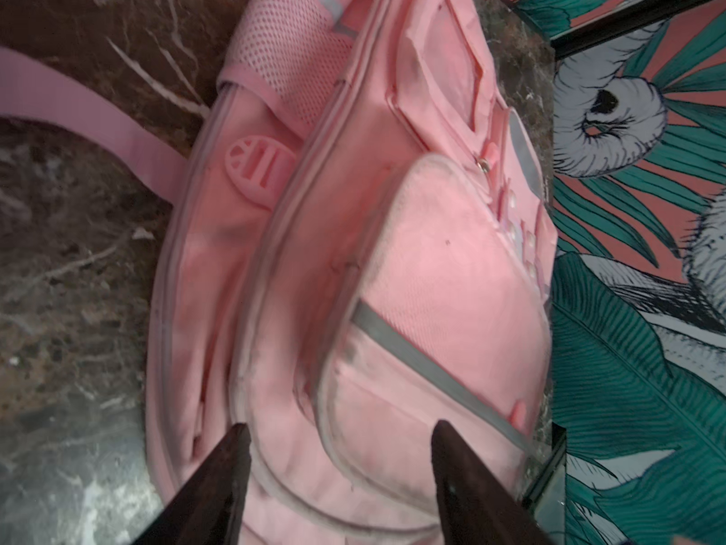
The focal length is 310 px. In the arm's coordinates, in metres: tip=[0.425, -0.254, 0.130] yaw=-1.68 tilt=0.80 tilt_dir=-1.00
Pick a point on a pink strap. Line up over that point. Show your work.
Pink strap: at (29, 89)
Spot straight below the gripper: (272, 396)
Error right in the picture ~ -0.077 m
Error up in the picture ~ 0.119 m
Picture right, in the arm's axes = (cos(yaw), sin(yaw)) = (cos(-1.68), sin(-1.68)) = (-0.109, -0.994)
Picture up, in the arm's axes = (-sin(yaw), cos(yaw)) = (0.994, -0.109)
Move = error right * picture right + error up * picture up = -0.077 * (-0.109, -0.994) + 0.119 * (0.994, -0.109) = (0.127, 0.064) m
New position = tip + move = (0.425, -0.254) + (0.127, 0.064) = (0.552, -0.190) m
Length of the move = sqrt(0.127**2 + 0.064**2) = 0.142 m
Lined up before the move (within 0.02 m)? 0.142 >= 0.02, so no
